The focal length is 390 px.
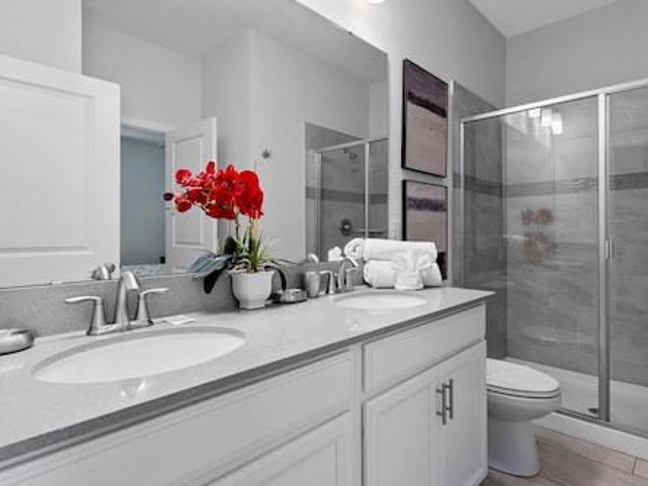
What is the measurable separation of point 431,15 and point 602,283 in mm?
1872

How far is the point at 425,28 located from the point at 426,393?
203 cm

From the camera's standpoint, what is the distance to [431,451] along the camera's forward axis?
1254 mm

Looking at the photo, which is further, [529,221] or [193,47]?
[529,221]

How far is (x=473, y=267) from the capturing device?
102 inches

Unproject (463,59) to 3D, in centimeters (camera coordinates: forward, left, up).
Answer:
(258, -96, 126)

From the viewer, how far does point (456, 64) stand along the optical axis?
250 centimetres

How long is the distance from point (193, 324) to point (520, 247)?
93.0 inches

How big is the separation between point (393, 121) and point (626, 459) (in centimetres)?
203

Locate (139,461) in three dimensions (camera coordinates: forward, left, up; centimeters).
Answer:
(61, 27, -33)

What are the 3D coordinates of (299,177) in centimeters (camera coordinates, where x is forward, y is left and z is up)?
(152, 9, 26)

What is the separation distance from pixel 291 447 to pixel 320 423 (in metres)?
0.09

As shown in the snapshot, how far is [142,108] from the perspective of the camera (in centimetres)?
110

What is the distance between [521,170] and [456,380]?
1851 millimetres

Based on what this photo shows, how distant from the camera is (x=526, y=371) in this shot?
1.88m

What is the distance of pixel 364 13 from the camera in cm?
182

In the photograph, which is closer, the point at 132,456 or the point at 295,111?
the point at 132,456

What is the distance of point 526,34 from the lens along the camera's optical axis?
298cm

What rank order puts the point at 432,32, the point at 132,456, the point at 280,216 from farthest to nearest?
the point at 432,32 > the point at 280,216 > the point at 132,456

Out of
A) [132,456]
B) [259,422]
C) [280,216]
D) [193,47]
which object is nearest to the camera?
[132,456]

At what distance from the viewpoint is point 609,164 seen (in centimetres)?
213

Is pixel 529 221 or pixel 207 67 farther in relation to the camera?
pixel 529 221

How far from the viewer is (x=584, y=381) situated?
92.8 inches
